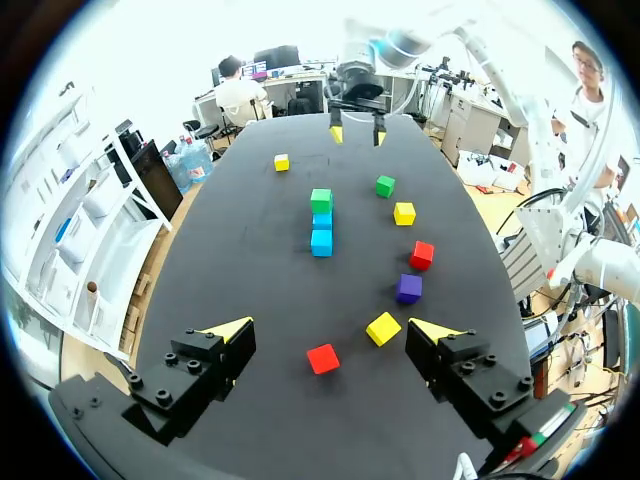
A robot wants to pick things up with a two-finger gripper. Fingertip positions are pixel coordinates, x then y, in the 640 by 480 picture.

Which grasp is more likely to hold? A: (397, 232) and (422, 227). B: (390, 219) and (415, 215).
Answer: B

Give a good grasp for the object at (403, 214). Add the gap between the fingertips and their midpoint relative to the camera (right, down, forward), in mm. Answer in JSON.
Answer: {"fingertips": [[389, 217], [416, 218]], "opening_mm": 53, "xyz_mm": [135, -49, 370]}

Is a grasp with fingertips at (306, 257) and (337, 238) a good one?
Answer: Yes

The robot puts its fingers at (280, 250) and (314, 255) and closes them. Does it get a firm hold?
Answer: No

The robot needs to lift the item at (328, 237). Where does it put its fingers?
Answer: [[306, 246], [339, 247]]

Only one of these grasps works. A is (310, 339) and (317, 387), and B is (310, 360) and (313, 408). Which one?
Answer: A

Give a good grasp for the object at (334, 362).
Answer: [[305, 368], [343, 352]]

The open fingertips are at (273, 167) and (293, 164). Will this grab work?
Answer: Yes

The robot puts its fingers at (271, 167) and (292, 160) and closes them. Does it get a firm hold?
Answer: Yes

